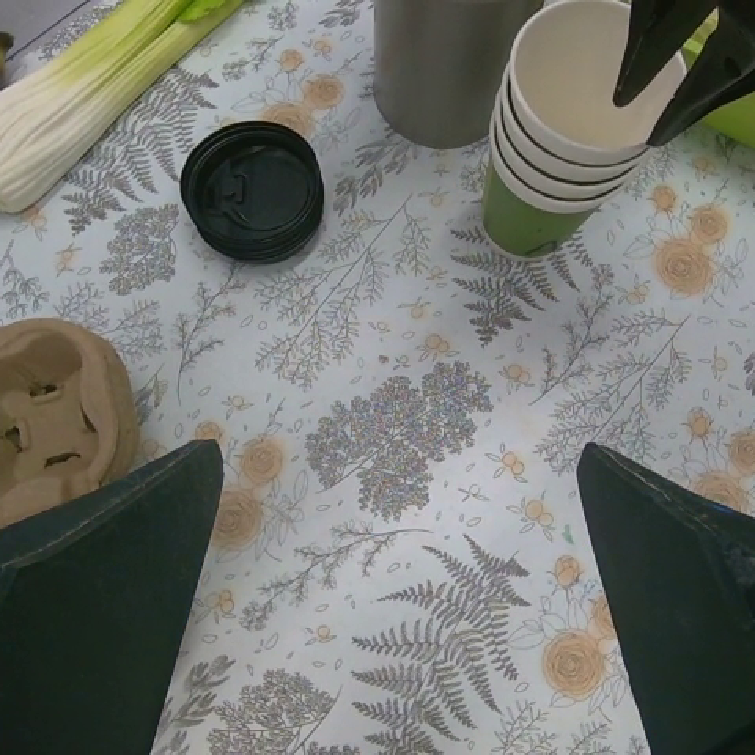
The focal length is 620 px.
The leek at 32,132 is positioned to the gripper's left.
The black lid is positioned to the gripper's left.
The approach-axis offset between the TCP and the black lid is 29.0 cm.
The distance between the lens and the leek at 32,132 is 41.0 cm.
